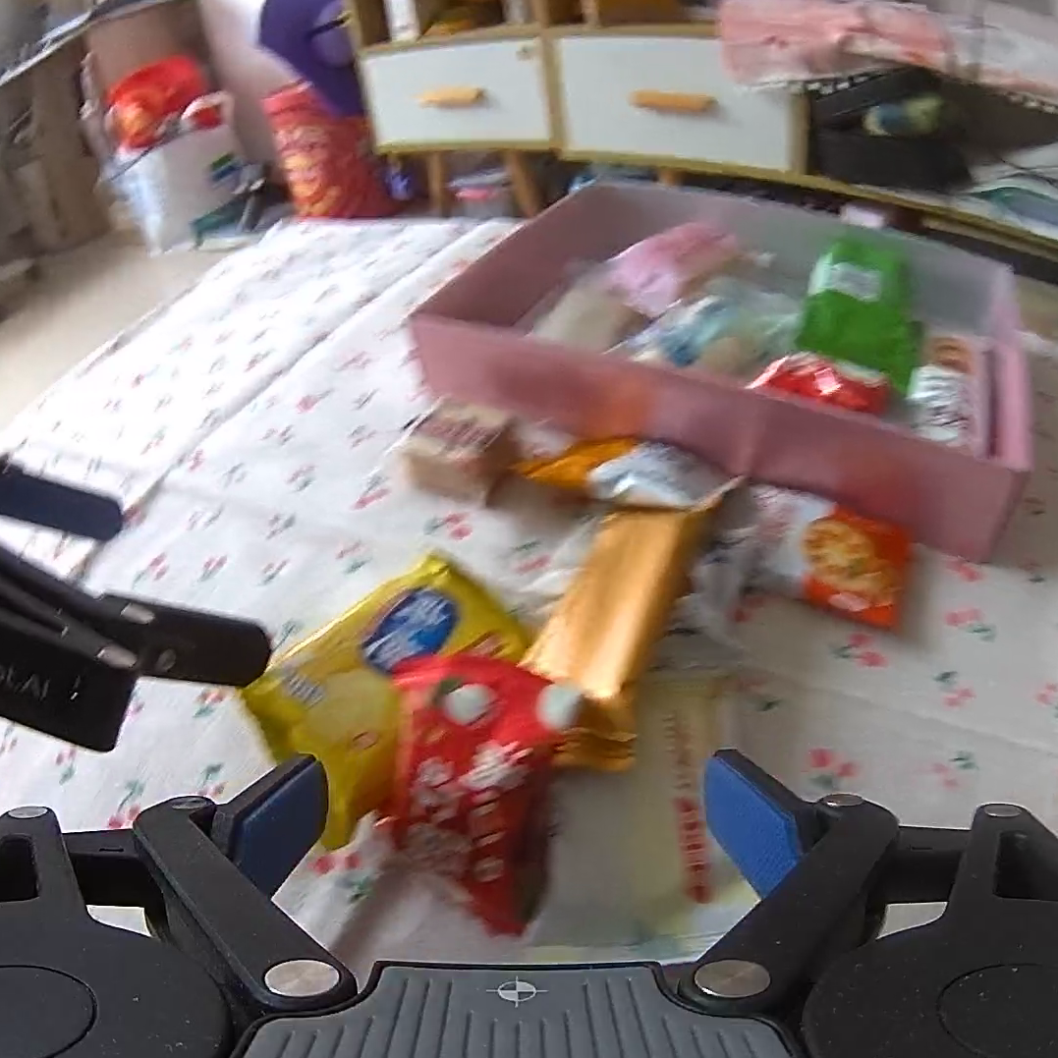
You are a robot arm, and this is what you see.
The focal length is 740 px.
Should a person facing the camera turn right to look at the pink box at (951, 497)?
no

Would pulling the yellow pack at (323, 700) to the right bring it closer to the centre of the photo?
yes

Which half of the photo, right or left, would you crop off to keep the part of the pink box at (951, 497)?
left

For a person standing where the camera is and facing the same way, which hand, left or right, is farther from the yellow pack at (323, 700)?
right

